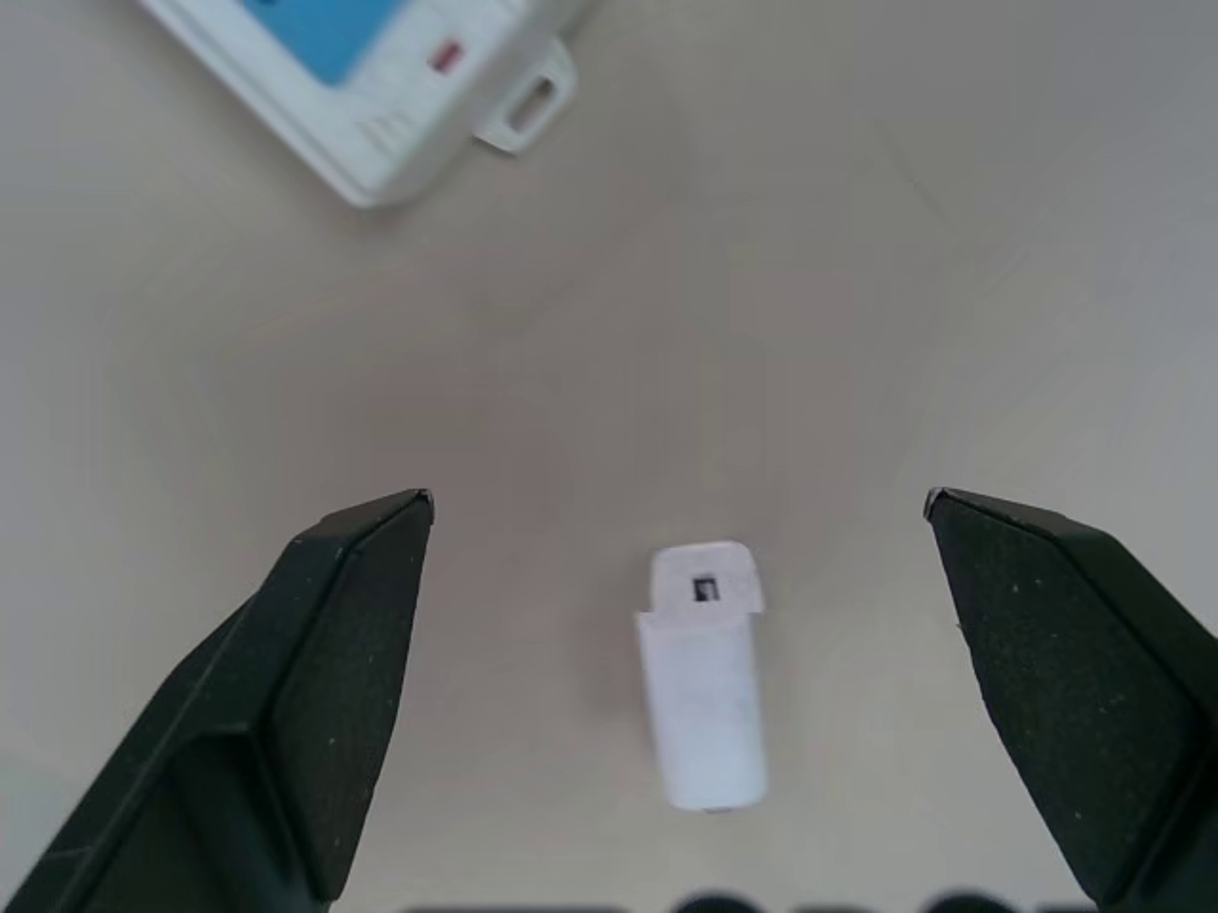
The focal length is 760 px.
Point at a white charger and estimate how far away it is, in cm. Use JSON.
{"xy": [705, 676], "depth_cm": 15.2}
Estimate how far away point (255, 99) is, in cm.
13.0
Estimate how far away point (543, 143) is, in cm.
13.9
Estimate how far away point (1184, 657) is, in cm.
6.2
